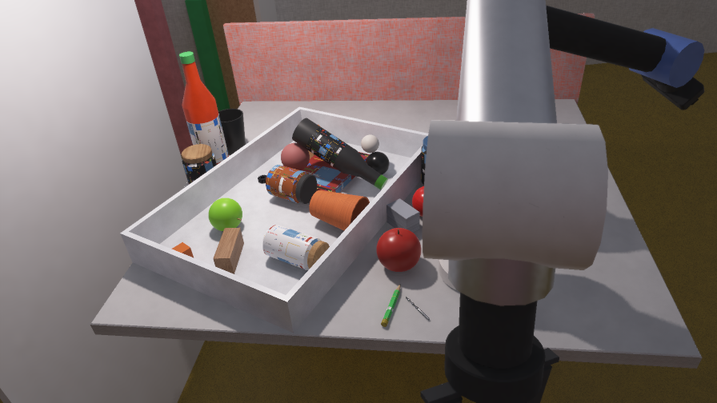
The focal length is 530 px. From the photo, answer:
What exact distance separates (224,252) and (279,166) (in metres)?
0.261

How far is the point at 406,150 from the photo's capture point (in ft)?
4.290

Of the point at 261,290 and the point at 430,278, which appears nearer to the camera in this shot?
the point at 261,290

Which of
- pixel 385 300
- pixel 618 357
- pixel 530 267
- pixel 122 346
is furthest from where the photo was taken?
pixel 122 346

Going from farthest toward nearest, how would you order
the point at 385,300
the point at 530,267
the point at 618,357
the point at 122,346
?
1. the point at 122,346
2. the point at 385,300
3. the point at 618,357
4. the point at 530,267

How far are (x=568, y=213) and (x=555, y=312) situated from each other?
2.042ft

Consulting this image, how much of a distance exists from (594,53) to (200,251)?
0.820 meters

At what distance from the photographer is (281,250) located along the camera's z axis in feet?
3.231

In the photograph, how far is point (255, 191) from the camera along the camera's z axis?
1.232 m

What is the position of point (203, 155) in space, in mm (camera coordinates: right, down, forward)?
(-350, -104, 1189)

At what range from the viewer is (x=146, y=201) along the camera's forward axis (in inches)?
63.71

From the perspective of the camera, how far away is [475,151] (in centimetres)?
33.9

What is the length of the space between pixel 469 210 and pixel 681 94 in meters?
0.938

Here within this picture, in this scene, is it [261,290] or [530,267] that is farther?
[261,290]

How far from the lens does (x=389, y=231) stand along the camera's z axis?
3.186ft

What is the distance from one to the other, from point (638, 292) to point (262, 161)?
87.7 centimetres

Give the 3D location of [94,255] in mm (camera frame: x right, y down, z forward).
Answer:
(-687, 140, 1367)

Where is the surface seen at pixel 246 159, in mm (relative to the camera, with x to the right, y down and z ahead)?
(-271, -101, 1269)

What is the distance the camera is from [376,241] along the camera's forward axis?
1.061m

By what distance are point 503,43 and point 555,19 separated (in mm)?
484

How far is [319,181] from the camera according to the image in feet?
3.991

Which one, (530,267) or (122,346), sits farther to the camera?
(122,346)

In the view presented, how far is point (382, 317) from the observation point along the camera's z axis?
89.9 cm
